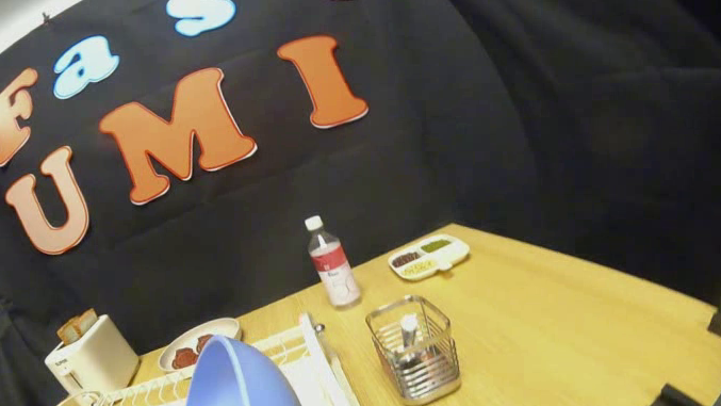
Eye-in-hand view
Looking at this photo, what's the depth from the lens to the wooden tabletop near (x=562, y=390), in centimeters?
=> Estimated at 26 cm.
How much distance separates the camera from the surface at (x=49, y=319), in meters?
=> About 0.65 m from the camera.
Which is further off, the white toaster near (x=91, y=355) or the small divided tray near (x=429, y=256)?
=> Looks like the small divided tray.
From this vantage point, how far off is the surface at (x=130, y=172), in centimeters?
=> It's about 72 cm away.
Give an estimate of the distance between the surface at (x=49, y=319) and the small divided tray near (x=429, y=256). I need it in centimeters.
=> Just about 106 cm.
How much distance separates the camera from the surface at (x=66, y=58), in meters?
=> It's 0.66 m away.
